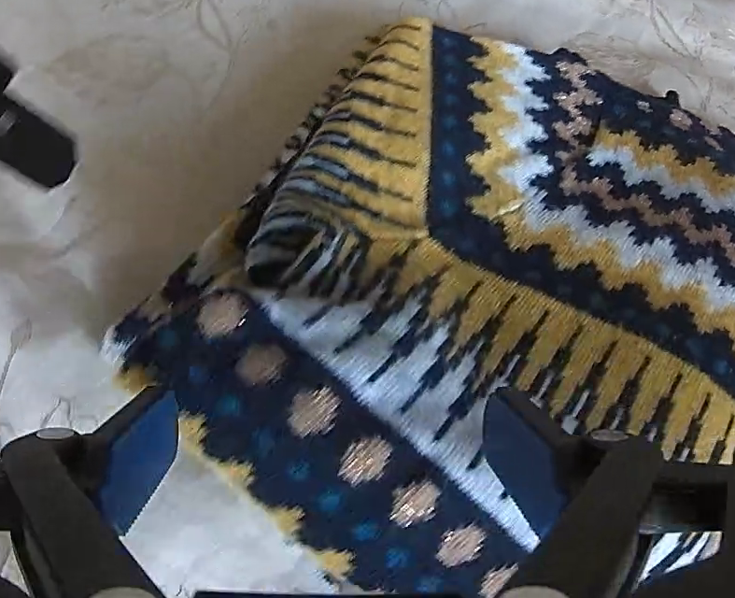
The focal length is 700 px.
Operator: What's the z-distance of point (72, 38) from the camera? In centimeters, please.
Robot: 32.3cm.
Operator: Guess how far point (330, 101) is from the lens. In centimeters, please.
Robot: 29.9cm.
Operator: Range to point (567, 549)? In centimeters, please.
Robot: 6.9cm.
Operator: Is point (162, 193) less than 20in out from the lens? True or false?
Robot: True.
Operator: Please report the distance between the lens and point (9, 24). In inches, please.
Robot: 12.6in.
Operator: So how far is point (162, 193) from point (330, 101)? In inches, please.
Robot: 3.3in.
